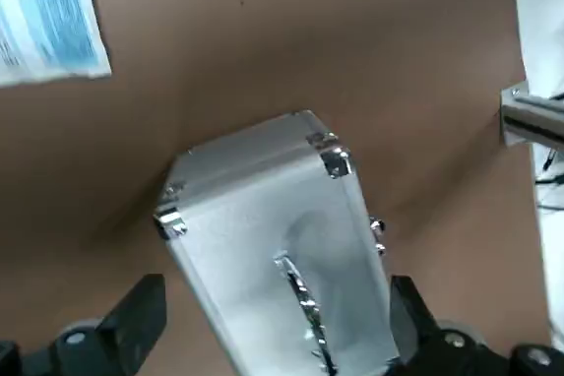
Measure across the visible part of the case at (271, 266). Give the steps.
True size ≈ 15.1 cm
Edges: (195, 294), (373, 231)
Apparent size = √((373 − 195)² + (294 − 231)²) = 189 px
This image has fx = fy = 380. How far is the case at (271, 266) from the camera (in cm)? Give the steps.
Distance from the camera = focal length × true size / apparent size = 380 × 15.1 / 189 = 30.4 cm
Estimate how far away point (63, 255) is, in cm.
43.2
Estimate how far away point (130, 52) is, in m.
0.379
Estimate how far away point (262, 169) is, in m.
0.293
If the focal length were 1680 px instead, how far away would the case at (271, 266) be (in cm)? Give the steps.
Distance from the camera = focal length × true size / apparent size = 1680 × 15.1 / 189 = 134.2 cm
